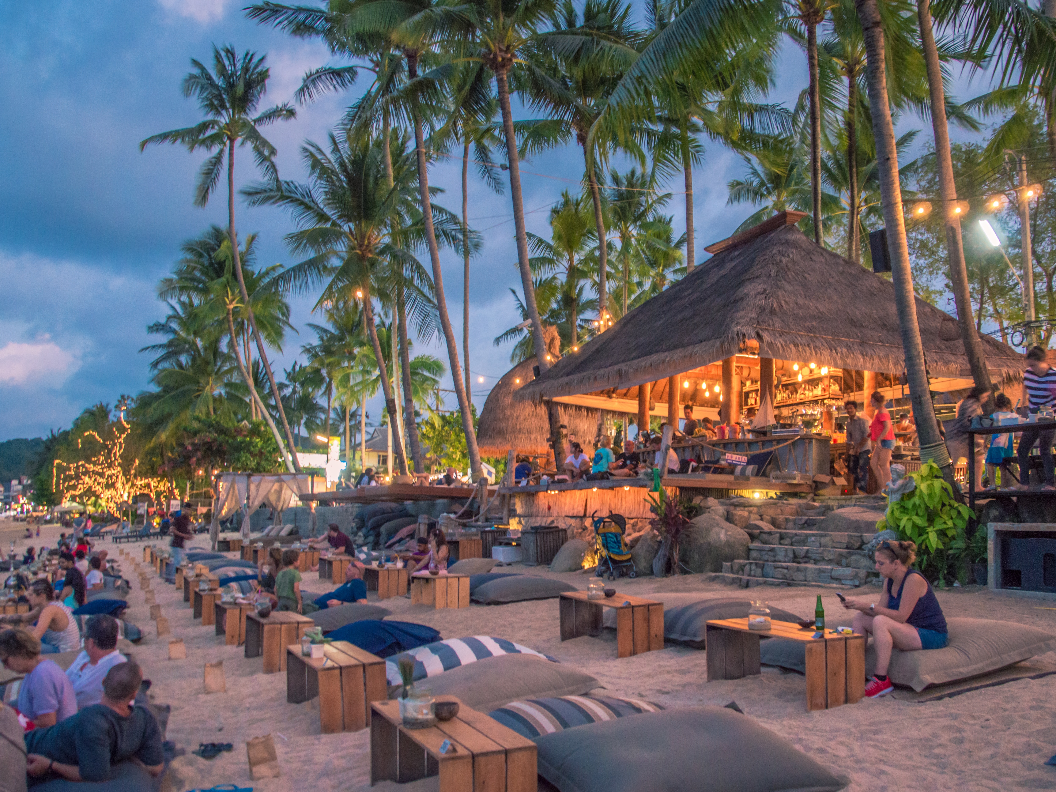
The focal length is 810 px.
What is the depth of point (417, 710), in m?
4.035
